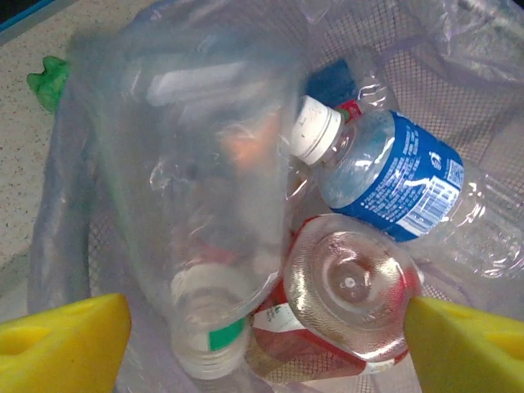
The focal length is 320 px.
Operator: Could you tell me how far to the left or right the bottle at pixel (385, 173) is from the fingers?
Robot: Right by 5.6 cm.
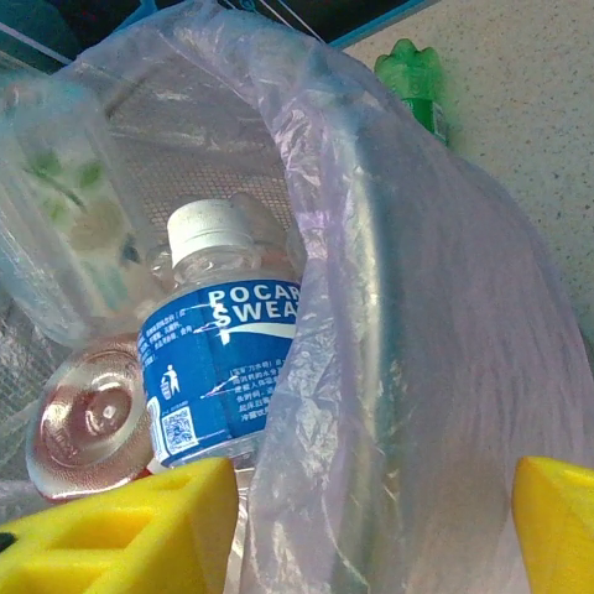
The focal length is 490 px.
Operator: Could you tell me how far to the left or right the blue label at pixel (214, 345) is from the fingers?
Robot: Left by 4.6 cm.
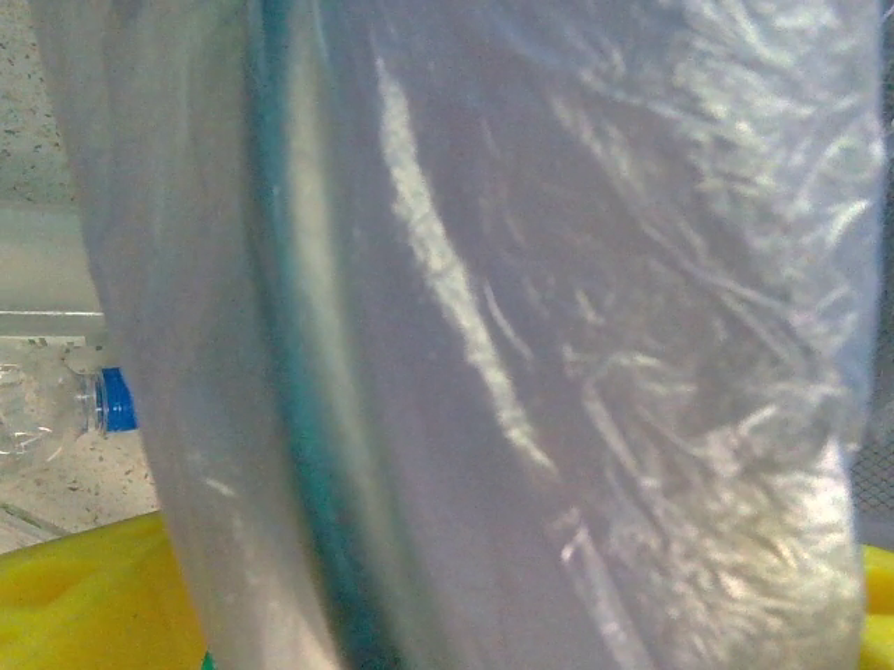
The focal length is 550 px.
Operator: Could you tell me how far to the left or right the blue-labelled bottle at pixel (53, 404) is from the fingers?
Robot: Left by 18.8 cm.
